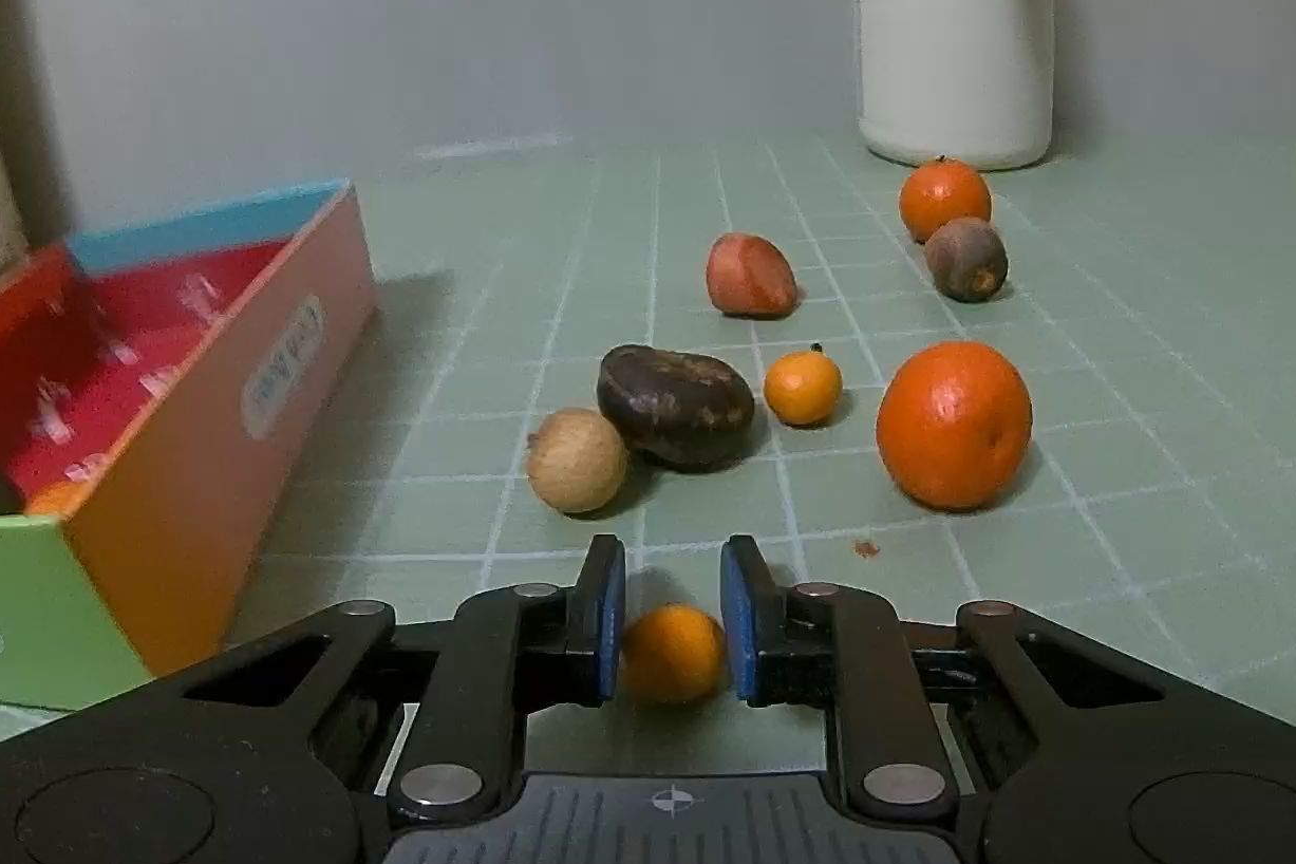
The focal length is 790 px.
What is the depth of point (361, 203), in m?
0.51
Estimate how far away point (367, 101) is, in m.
0.56
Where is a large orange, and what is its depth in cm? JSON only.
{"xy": [955, 425], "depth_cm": 16.9}
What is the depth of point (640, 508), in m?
0.20
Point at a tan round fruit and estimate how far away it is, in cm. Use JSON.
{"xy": [577, 458], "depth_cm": 18.7}
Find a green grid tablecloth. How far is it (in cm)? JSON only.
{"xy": [1150, 483], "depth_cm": 18.0}
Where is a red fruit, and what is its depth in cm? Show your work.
Location: (751, 275)
Edges: (704, 270), (797, 282)
Span in pixels = √((797 - 704)² + (282 - 270)²) = 94 px
Real span ≈ 3.5 cm
Distance = focal length × real span / span in pixels = 790 × 3.5 / 94 = 29.4 cm
